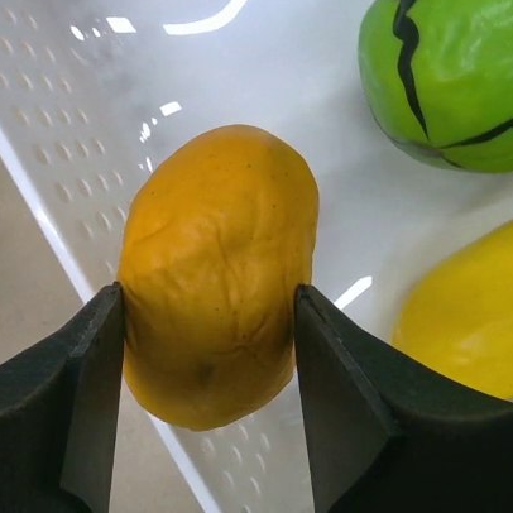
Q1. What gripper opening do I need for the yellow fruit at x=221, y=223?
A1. 4.5 centimetres

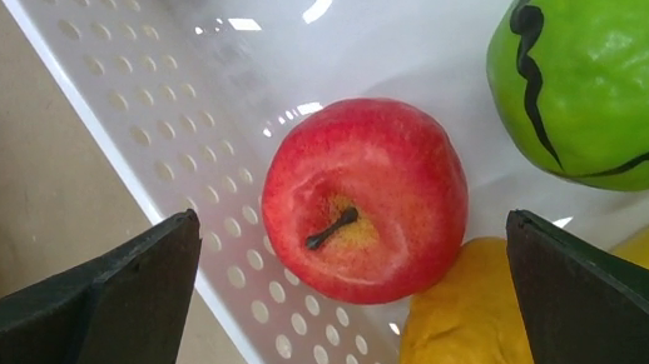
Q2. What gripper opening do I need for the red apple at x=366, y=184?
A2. 7.0 centimetres

